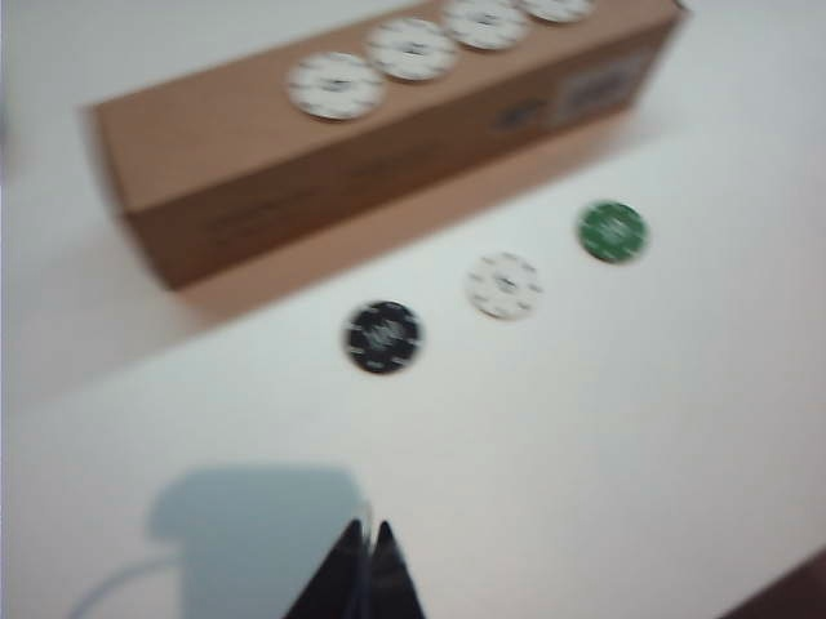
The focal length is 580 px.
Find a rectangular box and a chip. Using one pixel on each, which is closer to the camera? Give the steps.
Rectangular box: pixel (387, 143), depth ≈ 27.6 cm
Chip: pixel (612, 232), depth ≈ 32.7 cm
Compare the depths: 27.6 < 32.7
Closer to the camera: rectangular box
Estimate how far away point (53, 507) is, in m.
0.25
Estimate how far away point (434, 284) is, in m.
0.31
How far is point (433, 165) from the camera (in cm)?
31.0
